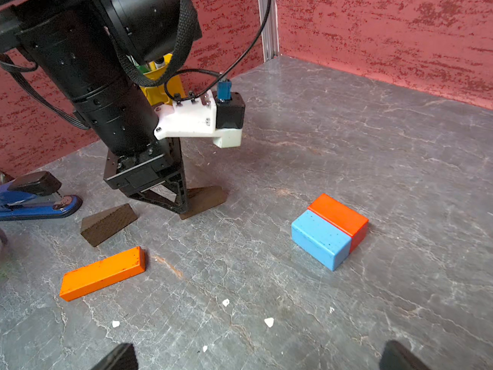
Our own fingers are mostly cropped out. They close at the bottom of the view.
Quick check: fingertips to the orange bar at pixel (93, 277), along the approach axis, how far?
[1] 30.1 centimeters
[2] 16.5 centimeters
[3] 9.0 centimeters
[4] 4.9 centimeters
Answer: [2] 16.5 centimeters
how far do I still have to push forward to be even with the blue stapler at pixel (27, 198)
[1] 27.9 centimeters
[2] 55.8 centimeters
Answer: [1] 27.9 centimeters
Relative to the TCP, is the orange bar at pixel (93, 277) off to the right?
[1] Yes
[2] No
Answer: [2] No
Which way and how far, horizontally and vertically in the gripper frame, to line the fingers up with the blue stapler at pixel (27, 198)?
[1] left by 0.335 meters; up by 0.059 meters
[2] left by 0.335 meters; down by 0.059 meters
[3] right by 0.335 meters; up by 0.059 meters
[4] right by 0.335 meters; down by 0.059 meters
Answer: [2] left by 0.335 meters; down by 0.059 meters
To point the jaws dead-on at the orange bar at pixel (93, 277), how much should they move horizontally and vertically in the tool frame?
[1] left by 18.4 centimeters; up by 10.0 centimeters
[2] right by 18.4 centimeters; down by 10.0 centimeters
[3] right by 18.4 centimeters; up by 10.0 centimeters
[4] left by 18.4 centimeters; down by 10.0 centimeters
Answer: [4] left by 18.4 centimeters; down by 10.0 centimeters
